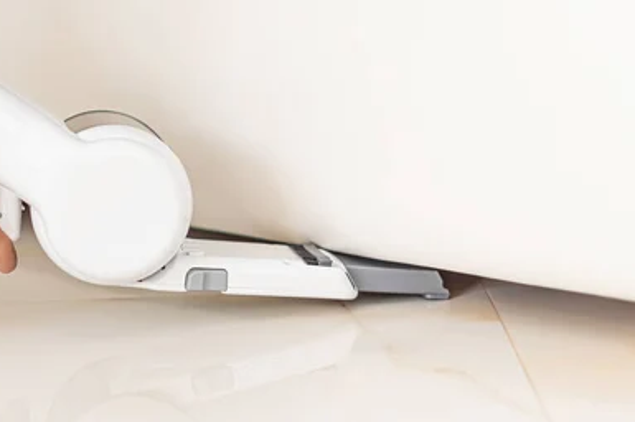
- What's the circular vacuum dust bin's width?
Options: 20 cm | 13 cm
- 13 cm
